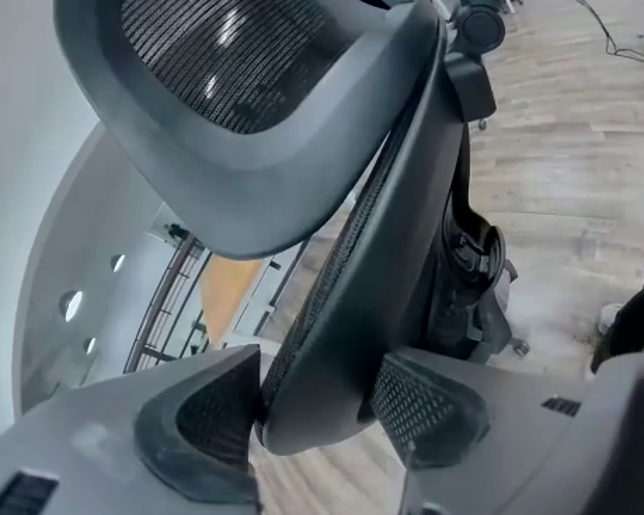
Find the distance between point <220, 298> and point <324, 254>.
A: 0.99m
B: 1.80m
A: 0.99m
Point <220, 298> vs point <319, 240>, which is nearer the lens?
A: point <220, 298>
B: point <319, 240>
A: point <220, 298>
How far do you reckon point <497, 148> is from point <484, 195>?
A: 0.88m
B: 0.41m
C: 0.09m
D: 0.19m
B: 0.41m
